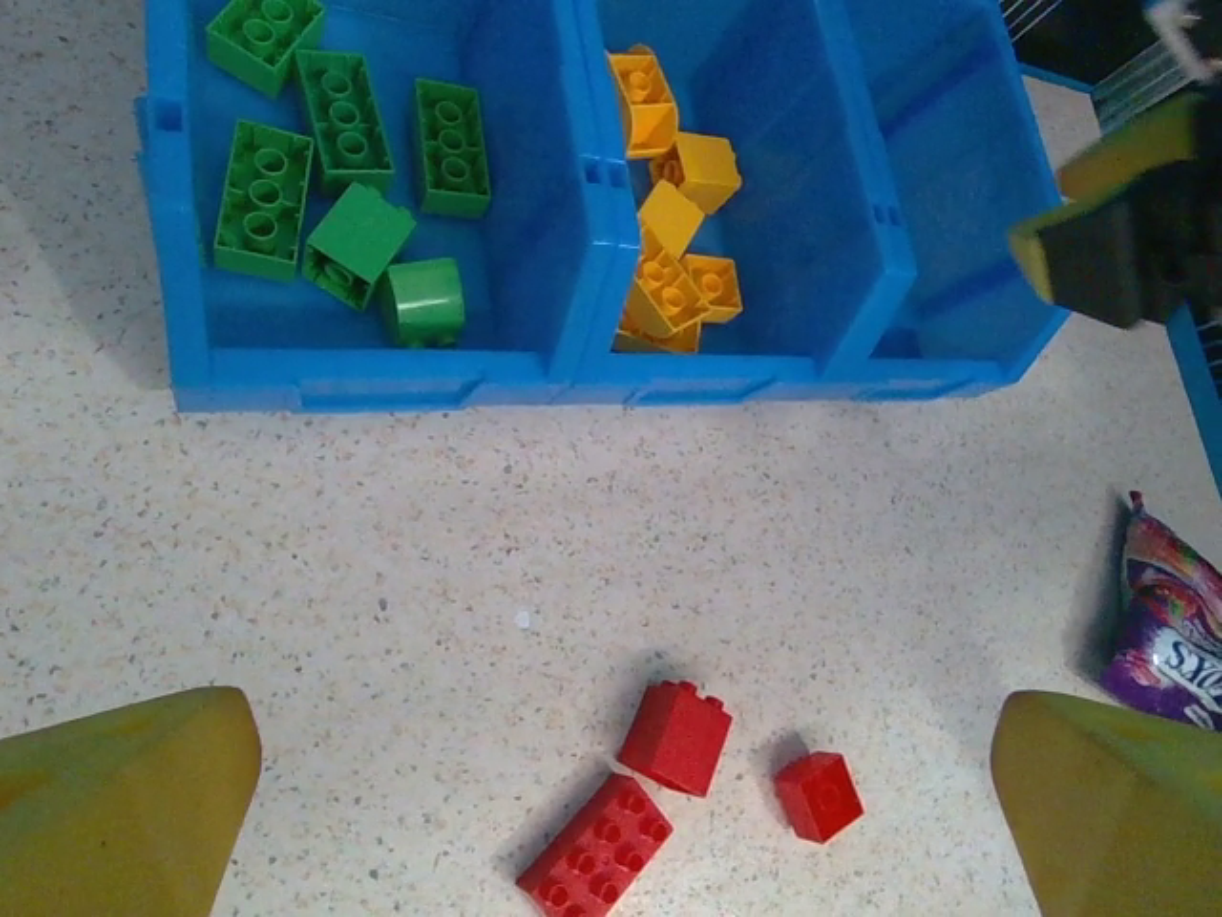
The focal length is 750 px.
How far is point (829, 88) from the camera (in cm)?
36.9
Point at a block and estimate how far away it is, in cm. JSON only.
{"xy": [673, 734], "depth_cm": 32.8}
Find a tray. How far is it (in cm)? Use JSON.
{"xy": [384, 383], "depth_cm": 29.1}
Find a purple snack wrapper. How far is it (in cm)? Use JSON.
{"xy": [1169, 619], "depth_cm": 49.3}
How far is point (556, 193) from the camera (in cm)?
29.7
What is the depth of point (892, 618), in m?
0.44
